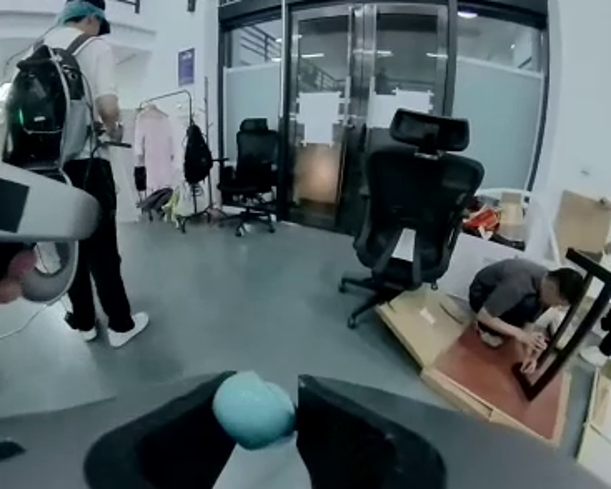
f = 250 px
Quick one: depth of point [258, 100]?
256 cm

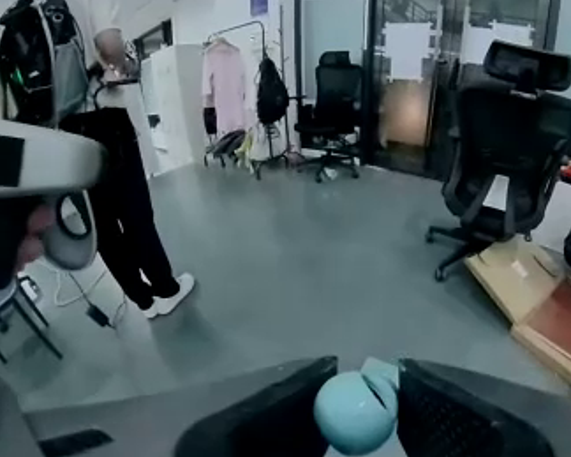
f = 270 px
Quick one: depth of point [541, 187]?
76 cm

